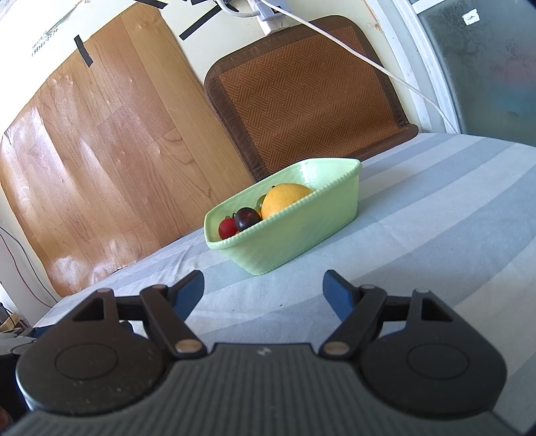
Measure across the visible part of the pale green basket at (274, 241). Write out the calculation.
True size ≈ 14.5 cm
Edge pixels: (219, 251), (358, 174)
Size in pixels = sqrt((358 - 219)^2 + (251 - 174)^2) = 159 px
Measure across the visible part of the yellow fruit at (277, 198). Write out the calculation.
True size ≈ 4.4 cm
Edge pixels: (261, 207), (301, 185)
Size in pixels = sqrt((301 - 261)^2 + (207 - 185)^2) = 46 px
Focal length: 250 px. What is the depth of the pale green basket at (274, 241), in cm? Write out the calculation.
Depth = focal length * true size / size in pixels = 250 * 14.5 / 159 = 22.8 cm
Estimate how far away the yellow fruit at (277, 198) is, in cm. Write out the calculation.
Depth = focal length * true size / size in pixels = 250 * 4.4 / 46 = 23.9 cm
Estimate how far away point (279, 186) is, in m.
0.242
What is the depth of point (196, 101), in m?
0.472
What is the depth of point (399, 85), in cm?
46.1
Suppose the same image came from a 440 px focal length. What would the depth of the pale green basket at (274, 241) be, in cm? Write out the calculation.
Depth = focal length * true size / size in pixels = 440 * 14.5 / 159 = 40.1 cm
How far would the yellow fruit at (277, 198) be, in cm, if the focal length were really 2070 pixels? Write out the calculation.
Depth = focal length * true size / size in pixels = 2070 * 4.4 / 46 = 198.0 cm
